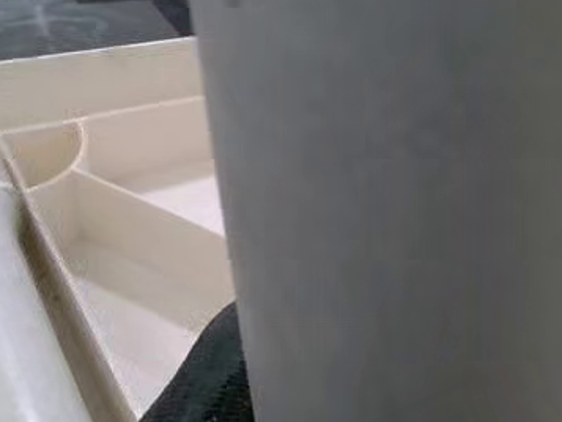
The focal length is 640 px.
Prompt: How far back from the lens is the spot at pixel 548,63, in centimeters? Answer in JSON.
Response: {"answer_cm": 4.2}

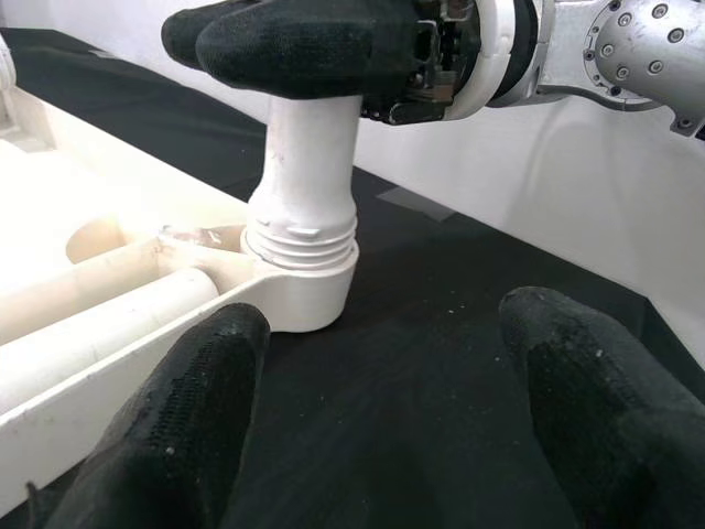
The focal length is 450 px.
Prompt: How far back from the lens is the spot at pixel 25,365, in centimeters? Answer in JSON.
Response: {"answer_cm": 14.6}

